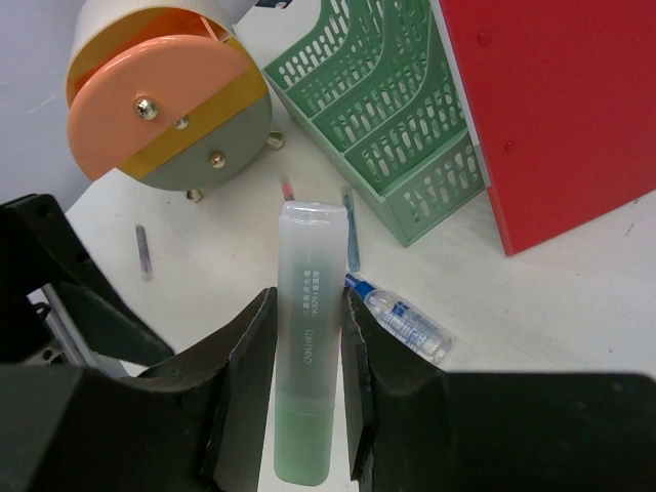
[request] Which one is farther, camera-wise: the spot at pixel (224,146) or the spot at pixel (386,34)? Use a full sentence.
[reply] For the spot at pixel (224,146) versus the spot at pixel (386,34), the deeper object is the spot at pixel (224,146).
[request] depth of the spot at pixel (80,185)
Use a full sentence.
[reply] The camera is separated from the spot at pixel (80,185) by 32.1 inches.
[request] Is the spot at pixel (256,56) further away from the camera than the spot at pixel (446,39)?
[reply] Yes
